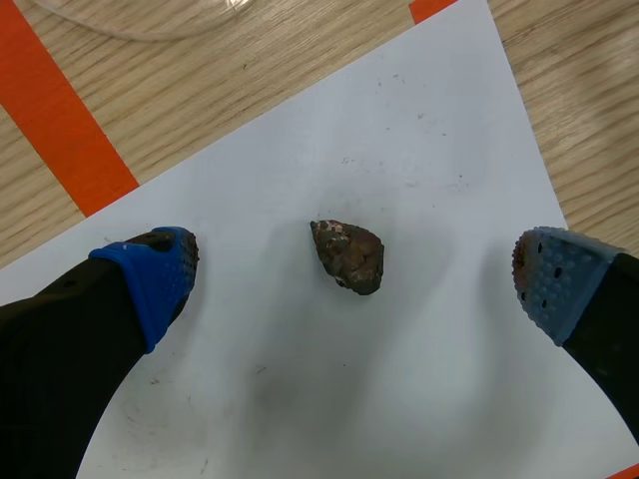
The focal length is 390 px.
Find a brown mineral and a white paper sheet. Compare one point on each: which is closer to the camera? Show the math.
Brown mineral: pixel (349, 249), depth ~ 10.8 cm
White paper sheet: pixel (285, 376), depth ~ 14.3 cm
Depths: 10.8 < 14.3
Closer to the camera: brown mineral
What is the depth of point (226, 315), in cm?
13.5
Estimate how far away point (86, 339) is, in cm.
7.2
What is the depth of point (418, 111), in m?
0.123
